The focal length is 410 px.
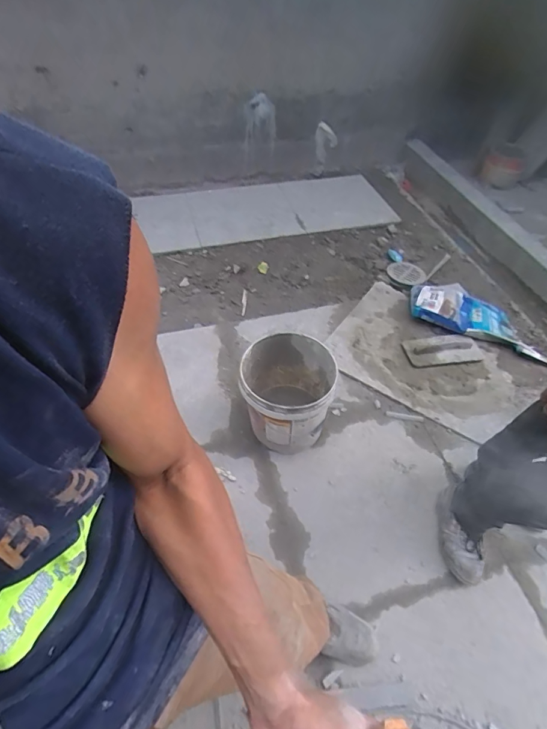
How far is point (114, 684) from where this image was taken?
1.146 ft

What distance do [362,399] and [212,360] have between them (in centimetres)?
60.9

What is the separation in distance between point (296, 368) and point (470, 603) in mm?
840

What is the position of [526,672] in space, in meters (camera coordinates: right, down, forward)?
(0.632, 0.768, 1.030)

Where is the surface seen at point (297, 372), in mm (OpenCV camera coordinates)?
(85, 26, 1438)

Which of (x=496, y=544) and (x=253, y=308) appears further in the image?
(x=253, y=308)

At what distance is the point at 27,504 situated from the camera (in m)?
0.22

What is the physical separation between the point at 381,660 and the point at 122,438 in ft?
3.58

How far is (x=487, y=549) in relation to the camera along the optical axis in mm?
1175

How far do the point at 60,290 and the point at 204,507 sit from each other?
0.25 m

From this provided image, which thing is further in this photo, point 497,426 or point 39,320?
point 497,426

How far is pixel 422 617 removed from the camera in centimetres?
109.7

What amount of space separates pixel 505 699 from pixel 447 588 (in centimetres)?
25.3

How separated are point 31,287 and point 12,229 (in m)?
0.03

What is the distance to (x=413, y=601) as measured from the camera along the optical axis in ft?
3.65

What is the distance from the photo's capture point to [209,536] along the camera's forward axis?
373 millimetres

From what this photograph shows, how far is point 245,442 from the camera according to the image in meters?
1.42

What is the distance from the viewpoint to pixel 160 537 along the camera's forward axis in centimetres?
37.7

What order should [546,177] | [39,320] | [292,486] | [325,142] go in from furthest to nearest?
[325,142] → [546,177] → [292,486] → [39,320]

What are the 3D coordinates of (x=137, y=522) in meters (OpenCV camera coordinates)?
(-0.127, 0.147, 0.385)

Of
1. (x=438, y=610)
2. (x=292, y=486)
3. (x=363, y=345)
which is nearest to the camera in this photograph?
(x=438, y=610)

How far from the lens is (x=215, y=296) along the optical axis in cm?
196.9

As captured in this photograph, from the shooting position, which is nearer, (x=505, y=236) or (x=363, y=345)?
(x=363, y=345)
